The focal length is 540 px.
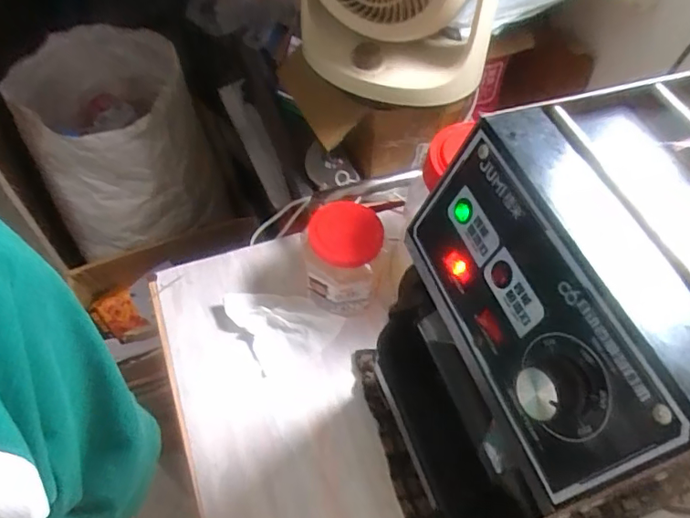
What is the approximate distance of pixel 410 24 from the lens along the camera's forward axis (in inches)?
24.60

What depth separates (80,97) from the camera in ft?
3.68

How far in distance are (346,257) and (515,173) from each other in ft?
1.06

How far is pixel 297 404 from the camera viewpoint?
24.63 inches

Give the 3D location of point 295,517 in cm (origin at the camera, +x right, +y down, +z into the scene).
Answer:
(-5.2, 26.8, 55.7)

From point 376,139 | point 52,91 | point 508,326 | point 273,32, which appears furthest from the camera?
point 52,91

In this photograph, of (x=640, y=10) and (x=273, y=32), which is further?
(x=273, y=32)

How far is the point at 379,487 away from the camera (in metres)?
0.58

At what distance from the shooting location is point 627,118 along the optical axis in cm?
35.0

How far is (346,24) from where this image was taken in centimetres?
65.0

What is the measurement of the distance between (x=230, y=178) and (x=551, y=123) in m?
0.99

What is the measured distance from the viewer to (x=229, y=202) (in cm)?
125.3

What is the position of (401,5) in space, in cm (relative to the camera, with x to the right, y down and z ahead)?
(6.3, -28.6, 60.6)

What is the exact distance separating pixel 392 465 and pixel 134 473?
29.2 centimetres

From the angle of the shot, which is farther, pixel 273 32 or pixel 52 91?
pixel 52 91

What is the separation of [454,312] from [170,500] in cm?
108.2

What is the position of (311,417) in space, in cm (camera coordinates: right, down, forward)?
(-3.8, 18.2, 61.8)

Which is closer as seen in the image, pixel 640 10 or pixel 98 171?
pixel 640 10

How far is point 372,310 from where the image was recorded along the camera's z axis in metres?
0.69

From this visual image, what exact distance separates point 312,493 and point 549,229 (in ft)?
1.37

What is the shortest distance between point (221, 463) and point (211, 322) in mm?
173

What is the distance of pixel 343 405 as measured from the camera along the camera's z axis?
628 mm

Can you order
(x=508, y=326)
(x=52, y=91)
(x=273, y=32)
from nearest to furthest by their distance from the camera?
1. (x=508, y=326)
2. (x=273, y=32)
3. (x=52, y=91)
